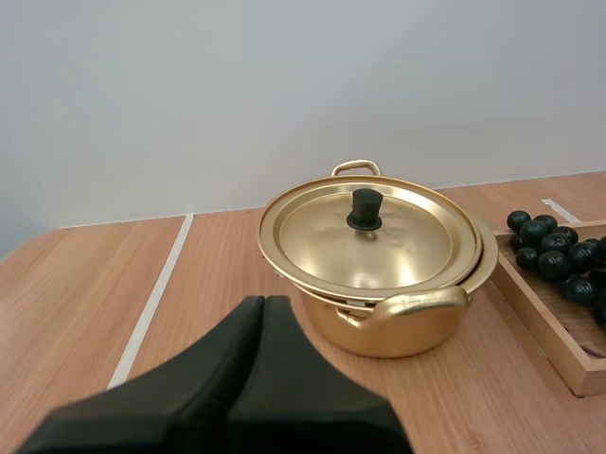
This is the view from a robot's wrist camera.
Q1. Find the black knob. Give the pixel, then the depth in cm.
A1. (365,209), 28 cm

